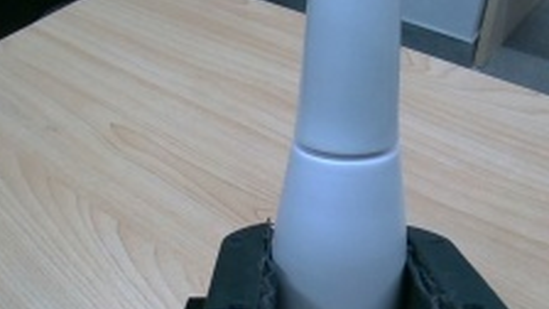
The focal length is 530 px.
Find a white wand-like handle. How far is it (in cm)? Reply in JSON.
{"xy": [339, 244], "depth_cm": 8.3}
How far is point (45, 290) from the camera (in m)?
0.261
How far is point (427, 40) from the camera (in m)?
1.455
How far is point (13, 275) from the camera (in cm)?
26.7
